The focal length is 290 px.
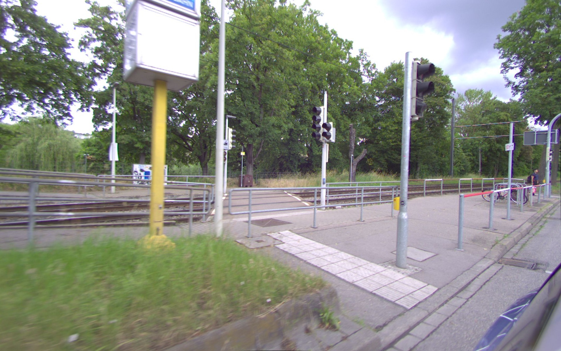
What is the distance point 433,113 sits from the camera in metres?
32.3

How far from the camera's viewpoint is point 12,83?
40.2 feet

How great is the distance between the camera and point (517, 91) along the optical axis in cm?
2526

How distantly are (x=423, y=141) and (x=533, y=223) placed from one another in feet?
81.9

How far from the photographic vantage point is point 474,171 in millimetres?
50781

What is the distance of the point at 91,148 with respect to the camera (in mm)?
36781

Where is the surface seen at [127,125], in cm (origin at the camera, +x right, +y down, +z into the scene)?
(-919, -275, 1783)

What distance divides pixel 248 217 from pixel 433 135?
33.5 meters

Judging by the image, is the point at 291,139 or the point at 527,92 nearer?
the point at 527,92

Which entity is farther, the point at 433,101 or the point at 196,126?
the point at 433,101

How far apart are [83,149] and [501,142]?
65.1 m

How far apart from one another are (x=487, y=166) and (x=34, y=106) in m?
64.5

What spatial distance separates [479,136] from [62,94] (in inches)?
2363

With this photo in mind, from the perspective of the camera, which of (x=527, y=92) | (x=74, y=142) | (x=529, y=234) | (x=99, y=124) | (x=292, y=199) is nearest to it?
(x=529, y=234)

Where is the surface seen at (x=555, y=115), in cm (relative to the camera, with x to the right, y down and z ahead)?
(2215, -435, 2303)

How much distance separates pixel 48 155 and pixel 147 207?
49.2 metres

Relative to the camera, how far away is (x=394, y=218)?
823 centimetres

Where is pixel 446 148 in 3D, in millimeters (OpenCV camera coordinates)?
(26171, -3471, 44760)

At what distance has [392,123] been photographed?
31.6 metres

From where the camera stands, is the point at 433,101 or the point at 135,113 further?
the point at 433,101

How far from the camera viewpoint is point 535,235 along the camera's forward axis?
7.28 meters

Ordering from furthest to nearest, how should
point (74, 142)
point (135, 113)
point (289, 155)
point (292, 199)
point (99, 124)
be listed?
point (74, 142) > point (289, 155) > point (135, 113) > point (99, 124) > point (292, 199)

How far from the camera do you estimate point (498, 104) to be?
172 ft
